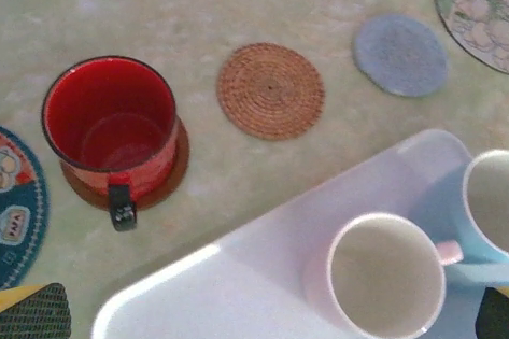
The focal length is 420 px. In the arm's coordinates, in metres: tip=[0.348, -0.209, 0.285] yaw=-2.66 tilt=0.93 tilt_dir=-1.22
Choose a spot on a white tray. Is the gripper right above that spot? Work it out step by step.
White tray: pixel (218, 330)
Going straight down, the gripper lands at: (211, 315)
Gap right in the picture ~ 0.007 m
Gap up in the picture ~ -0.011 m
Picture right, in the arm's axes = (cos(yaw), sin(yaw)) = (cos(-2.66), sin(-2.66)) = (-0.886, -0.463)
Picture up, in the arm's axes = (-sin(yaw), cos(yaw)) = (0.463, -0.886)
Move = gap right * picture right + gap up * picture up = 0.007 * (-0.886, -0.463) + (-0.011) * (0.463, -0.886) = (-0.011, 0.007) m
New position = tip + move = (0.348, -0.209) + (-0.011, 0.007) = (0.337, -0.202) m
Distance to move = sqrt((-0.011)**2 + 0.007**2) = 0.013 m
Lined up (within 0.02 m)? 0.013 < 0.02, so yes
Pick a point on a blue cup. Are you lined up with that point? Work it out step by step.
Blue cup: pixel (498, 205)
Going straight down, the gripper lands at: (211, 315)
Gap right in the picture ~ 0.234 m
Gap up in the picture ~ 0.090 m
Picture right, in the arm's axes = (cos(yaw), sin(yaw)) = (cos(-2.66), sin(-2.66)) = (-0.886, -0.463)
Picture up, in the arm's axes = (-sin(yaw), cos(yaw)) = (0.463, -0.886)
Move = gap right * picture right + gap up * picture up = 0.234 * (-0.886, -0.463) + 0.090 * (0.463, -0.886) = (-0.166, -0.188) m
New position = tip + move = (0.348, -0.209) + (-0.166, -0.188) = (0.182, -0.397) m
Distance to move = sqrt((-0.166)**2 + (-0.188)**2) = 0.251 m
Lined up (within 0.02 m)? 0.251 >= 0.02, so no
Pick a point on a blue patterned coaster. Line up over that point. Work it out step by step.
Blue patterned coaster: pixel (398, 52)
Going straight down, the gripper lands at: (211, 315)
Gap right in the picture ~ 0.187 m
Gap up in the picture ~ 0.274 m
Picture right, in the arm's axes = (cos(yaw), sin(yaw)) = (cos(-2.66), sin(-2.66)) = (-0.886, -0.463)
Picture up, in the arm's axes = (-sin(yaw), cos(yaw)) = (0.463, -0.886)
Move = gap right * picture right + gap up * picture up = 0.187 * (-0.886, -0.463) + 0.274 * (0.463, -0.886) = (-0.039, -0.329) m
New position = tip + move = (0.348, -0.209) + (-0.039, -0.329) = (0.309, -0.538) m
Distance to move = sqrt((-0.039)**2 + (-0.329)**2) = 0.331 m
Lined up before the move (within 0.02 m)? 0.331 >= 0.02, so no
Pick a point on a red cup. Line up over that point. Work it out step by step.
Red cup: pixel (109, 113)
Going straight down, the gripper lands at: (211, 315)
Gap right in the picture ~ -0.099 m
Gap up in the picture ~ 0.158 m
Picture right, in the arm's axes = (cos(yaw), sin(yaw)) = (cos(-2.66), sin(-2.66)) = (-0.886, -0.463)
Picture up, in the arm's axes = (-sin(yaw), cos(yaw)) = (0.463, -0.886)
Move = gap right * picture right + gap up * picture up = -0.099 * (-0.886, -0.463) + 0.158 * (0.463, -0.886) = (0.161, -0.094) m
New position = tip + move = (0.348, -0.209) + (0.161, -0.094) = (0.509, -0.303) m
Distance to move = sqrt(0.161**2 + (-0.094)**2) = 0.186 m
Lined up before the move (within 0.02 m)? 0.186 >= 0.02, so no
